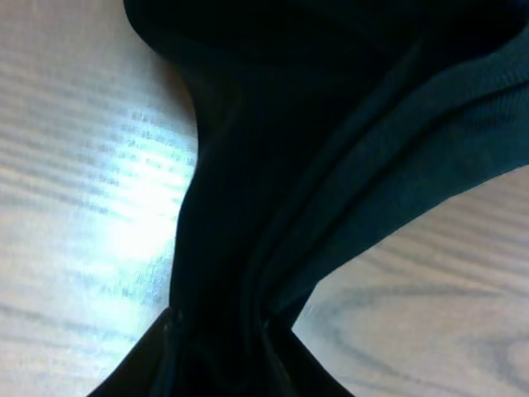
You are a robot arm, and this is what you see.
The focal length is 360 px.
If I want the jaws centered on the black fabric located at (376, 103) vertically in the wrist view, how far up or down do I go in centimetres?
up 4.3
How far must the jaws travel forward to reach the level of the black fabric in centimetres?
7.7
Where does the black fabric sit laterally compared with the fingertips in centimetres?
right 6.5
